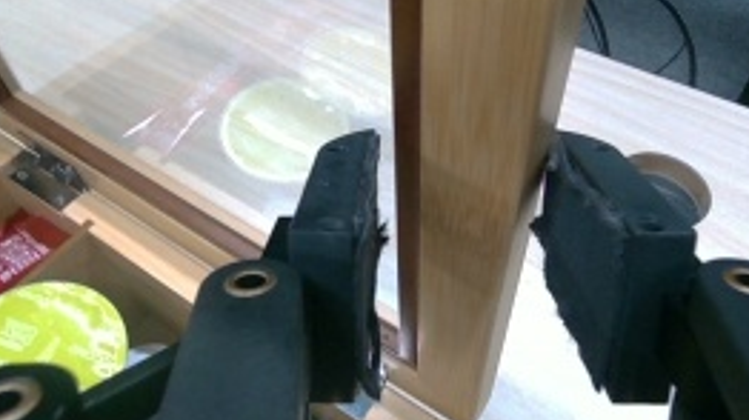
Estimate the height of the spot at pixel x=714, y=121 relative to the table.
0.0 inches.
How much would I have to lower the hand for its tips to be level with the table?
6.7 inches.
